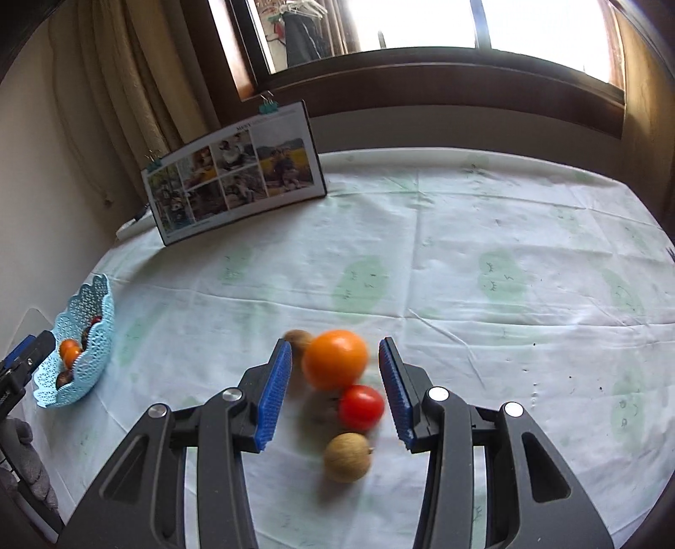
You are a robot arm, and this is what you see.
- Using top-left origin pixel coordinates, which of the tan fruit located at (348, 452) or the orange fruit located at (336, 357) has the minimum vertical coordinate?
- The orange fruit
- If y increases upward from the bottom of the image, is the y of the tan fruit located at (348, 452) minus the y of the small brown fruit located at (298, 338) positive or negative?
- Negative
